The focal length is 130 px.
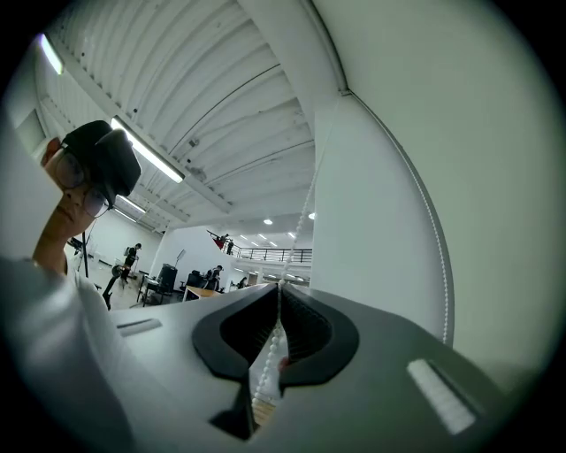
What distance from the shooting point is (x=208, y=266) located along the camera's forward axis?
4126 mm

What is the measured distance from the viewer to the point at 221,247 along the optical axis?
14.501 ft

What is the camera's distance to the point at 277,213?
1.901m

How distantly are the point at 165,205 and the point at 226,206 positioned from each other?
182.5 centimetres

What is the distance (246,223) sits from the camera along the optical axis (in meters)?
3.924

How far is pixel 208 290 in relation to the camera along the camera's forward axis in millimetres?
2996

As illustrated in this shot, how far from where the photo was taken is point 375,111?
0.285 meters

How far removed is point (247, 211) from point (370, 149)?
1969mm

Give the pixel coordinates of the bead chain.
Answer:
[277, 333]

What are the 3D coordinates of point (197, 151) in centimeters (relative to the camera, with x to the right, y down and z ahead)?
(-103.0, -86.5, 134.8)

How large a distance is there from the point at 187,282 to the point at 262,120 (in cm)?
463.7

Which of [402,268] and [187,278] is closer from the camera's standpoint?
[402,268]

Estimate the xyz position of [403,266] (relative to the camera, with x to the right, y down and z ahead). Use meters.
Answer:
(0.163, 0.059, 0.138)

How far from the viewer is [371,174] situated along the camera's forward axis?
227 mm

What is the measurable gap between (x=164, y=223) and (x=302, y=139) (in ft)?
15.405

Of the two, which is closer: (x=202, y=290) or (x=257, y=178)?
(x=257, y=178)

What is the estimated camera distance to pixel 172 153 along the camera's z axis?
1.355 meters
